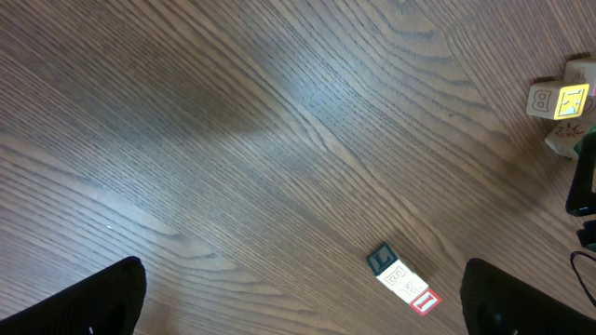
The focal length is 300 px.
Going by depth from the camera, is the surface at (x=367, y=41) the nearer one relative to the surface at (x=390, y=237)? yes
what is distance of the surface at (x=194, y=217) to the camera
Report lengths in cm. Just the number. 27.7
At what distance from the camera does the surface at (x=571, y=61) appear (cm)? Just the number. 28.5
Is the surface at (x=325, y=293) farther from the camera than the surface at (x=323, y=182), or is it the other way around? surface at (x=325, y=293)
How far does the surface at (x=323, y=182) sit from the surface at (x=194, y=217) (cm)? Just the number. 12.4
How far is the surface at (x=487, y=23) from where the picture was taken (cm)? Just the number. 26.2
